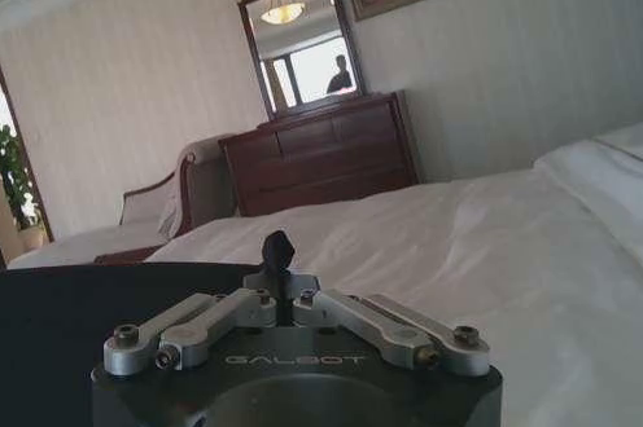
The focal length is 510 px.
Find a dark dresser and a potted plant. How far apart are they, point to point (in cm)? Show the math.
Dark dresser: at (344, 150), depth ≈ 301.4 cm
Potted plant: at (4, 142), depth ≈ 500.7 cm
Offset in the image plane ≈ 300.7 cm
Depth offset = 500.7 - 301.4 = 199.3 cm
Distance = √(offset in the image plane² + depth offset²) = √(300.7² + 199.3²) = 360.8 cm
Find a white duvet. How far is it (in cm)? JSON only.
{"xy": [506, 254], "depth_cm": 75.8}
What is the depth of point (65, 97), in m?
4.258
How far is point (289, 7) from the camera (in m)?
3.410
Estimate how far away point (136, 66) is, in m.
3.953
